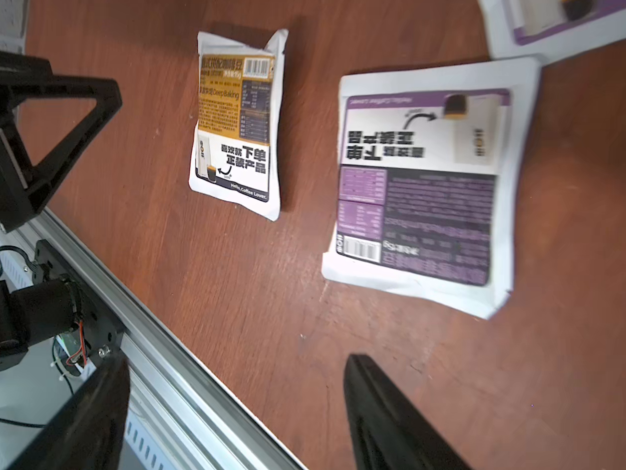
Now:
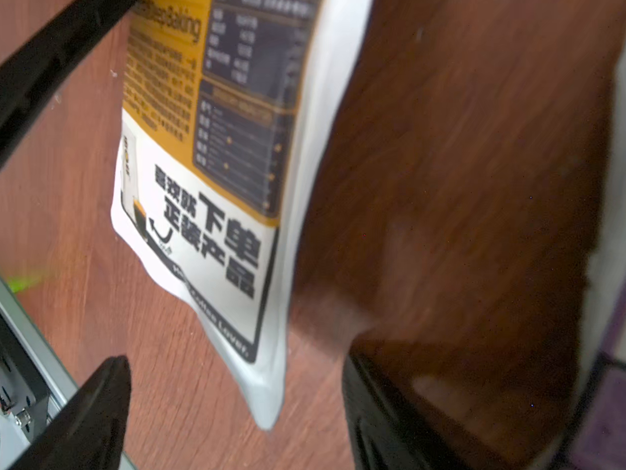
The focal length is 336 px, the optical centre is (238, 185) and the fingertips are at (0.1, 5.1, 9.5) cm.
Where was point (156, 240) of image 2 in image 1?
[222, 176]
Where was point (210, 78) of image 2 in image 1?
[244, 109]
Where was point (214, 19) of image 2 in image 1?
[243, 93]
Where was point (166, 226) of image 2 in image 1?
[228, 166]
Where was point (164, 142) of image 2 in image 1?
[225, 134]
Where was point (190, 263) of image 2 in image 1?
[240, 174]
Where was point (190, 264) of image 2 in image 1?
[240, 175]
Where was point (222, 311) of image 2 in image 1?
[254, 186]
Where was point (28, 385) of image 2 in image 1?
[112, 323]
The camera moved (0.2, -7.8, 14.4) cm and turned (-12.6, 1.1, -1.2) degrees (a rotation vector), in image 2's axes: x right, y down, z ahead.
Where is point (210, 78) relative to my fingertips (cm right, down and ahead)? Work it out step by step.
Same point in image 1: (244, 109)
Lens distortion: small, but non-square pixels can throw off triangulation
Estimated depth ≈ 8.2 cm
Right of the camera ≈ -0.7 cm
Down from the camera ≈ -2.4 cm
From the fingertips = (right, down, depth) − fingertips = (-0.7, -2.4, 8.2) − (0.1, 5.1, 9.5) = (-0.8, -7.5, -1.3) cm
Between the fingers? no
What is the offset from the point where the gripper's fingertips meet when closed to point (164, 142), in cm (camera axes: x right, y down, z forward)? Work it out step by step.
Same point in image 1: (225, 134)
Lens distortion: small, but non-square pixels can throw off triangulation
Estimated depth ≈ 10.0 cm
Right of the camera = (x − centre x) × depth ÷ focal length = (164 − 238) × 10.0 ÷ 336 = -2.2 cm
Down from the camera = (y − centre y) × depth ÷ focal length = (142 − 185) × 10.0 ÷ 336 = -1.3 cm
From the fingertips = (right, down, depth) − fingertips = (-2.2, -1.3, 10.0) − (0.1, 5.1, 9.5) = (-2.3, -6.4, 0.5) cm
Between the fingers? no
